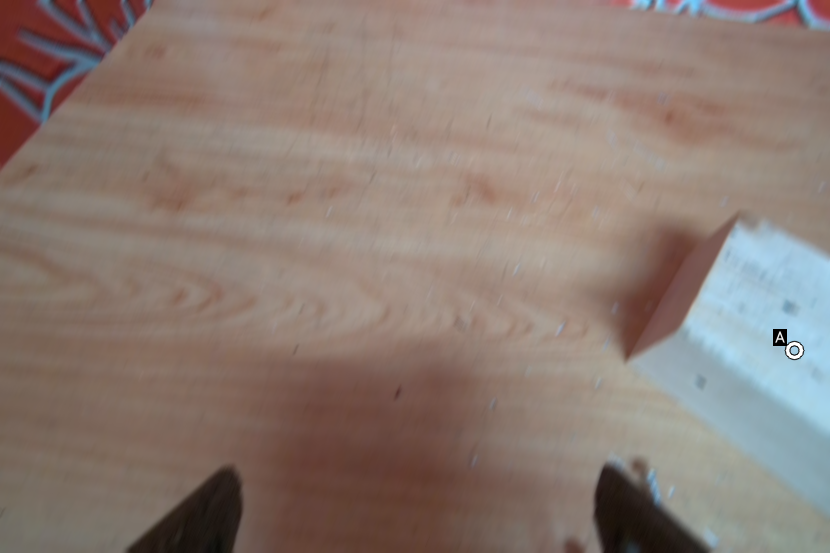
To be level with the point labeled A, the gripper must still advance 0.05 m.
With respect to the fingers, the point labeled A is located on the right.
